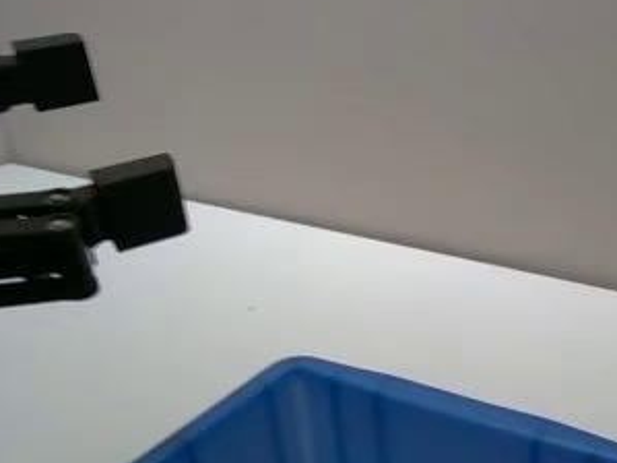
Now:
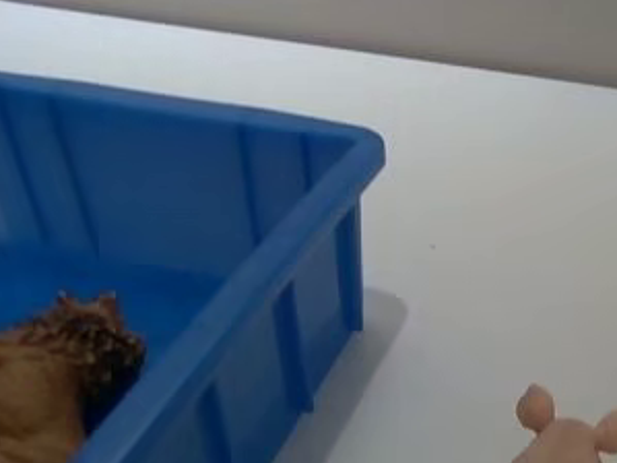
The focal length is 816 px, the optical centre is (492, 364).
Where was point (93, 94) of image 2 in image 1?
[411, 394]
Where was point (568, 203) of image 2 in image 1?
out of view
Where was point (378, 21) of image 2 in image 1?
out of view
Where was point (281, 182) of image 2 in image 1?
out of view
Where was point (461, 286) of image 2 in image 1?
out of view
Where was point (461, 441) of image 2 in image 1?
out of view
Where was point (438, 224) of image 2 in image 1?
out of view
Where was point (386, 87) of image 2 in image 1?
out of view
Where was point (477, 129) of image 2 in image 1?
out of view
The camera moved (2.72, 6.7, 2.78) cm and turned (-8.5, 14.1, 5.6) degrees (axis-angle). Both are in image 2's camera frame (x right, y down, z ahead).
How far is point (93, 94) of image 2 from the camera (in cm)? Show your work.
Match in image 1: (411, 394)
Lens distortion: small
With the camera's turn undone = (411, 394) rotated by (8.5, -14.1, -5.6) degrees = (195, 289)
Shift in y = 289 - 94 = 195 px
Pixels from centre = 289 - 364 = -75 px
Depth = (focal length · move down - pixels from centre · move ahead) / shift = (816 · 6.7 - (-75) · 2.78) / 195 = (5467.2 - (-208.5)) / 195 = 5675.7 / 195 = 29.1 cm
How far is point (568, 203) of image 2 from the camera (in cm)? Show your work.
Match in image 1: out of view, so can't triangulate
Estimated depth ≈ 39.9 cm
